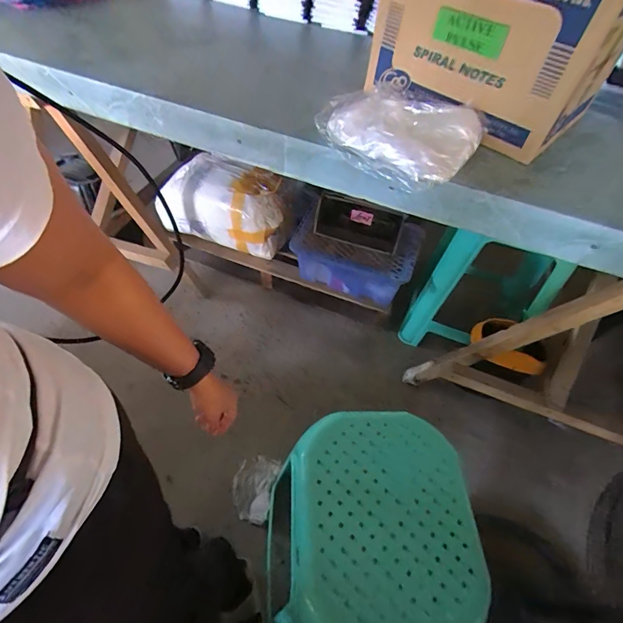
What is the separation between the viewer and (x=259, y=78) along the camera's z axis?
4.091 feet

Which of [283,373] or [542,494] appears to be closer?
[542,494]

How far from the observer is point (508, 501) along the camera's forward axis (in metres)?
1.093

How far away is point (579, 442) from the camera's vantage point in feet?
3.685

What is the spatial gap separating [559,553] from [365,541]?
78.9cm

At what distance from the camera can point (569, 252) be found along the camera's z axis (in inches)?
26.12

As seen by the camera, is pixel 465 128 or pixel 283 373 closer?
pixel 465 128

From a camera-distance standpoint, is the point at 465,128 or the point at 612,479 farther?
the point at 612,479

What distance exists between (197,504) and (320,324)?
0.780m

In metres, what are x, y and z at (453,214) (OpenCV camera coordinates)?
(0.257, -0.175, 0.668)

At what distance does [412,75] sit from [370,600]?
956 mm

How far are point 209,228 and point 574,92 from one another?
46.03 inches

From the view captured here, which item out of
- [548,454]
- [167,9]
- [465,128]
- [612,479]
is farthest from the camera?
[167,9]

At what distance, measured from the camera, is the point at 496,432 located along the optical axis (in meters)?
1.233

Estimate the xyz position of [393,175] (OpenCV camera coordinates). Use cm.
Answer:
(14.1, -23.4, 63.6)

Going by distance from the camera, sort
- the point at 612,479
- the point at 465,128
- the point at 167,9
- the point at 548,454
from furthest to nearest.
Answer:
the point at 167,9
the point at 548,454
the point at 612,479
the point at 465,128

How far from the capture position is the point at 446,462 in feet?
1.988

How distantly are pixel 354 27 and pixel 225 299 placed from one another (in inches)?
40.67

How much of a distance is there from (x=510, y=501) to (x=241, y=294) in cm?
118.6

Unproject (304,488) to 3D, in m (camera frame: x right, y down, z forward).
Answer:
(-0.011, 0.279, 0.583)

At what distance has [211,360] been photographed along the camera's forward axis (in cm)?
48.2

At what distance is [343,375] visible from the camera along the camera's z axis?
4.644 feet

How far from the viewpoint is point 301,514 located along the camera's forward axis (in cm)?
56.1
